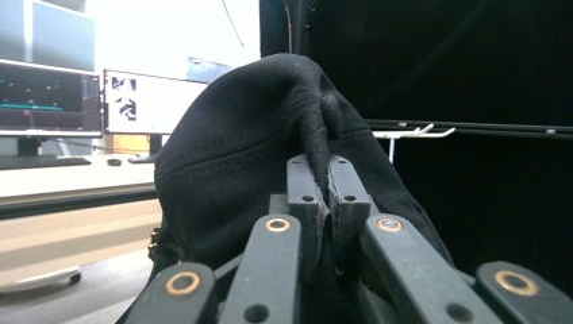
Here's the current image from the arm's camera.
Query: What's the 3D distance the point at x=530, y=245 to the cap at x=250, y=162, in inches? Round it.
Result: about 48 inches
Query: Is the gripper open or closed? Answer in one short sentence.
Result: The gripper is closed on a piece of dark fabric.
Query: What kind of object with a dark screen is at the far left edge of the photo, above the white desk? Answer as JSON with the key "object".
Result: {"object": "computer monitor"}
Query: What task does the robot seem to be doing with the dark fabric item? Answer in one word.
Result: Grasping
Query: Now find how far the point at x=570, y=205 is from the point at x=464, y=14. (in inches) Round it.
Result: about 29 inches
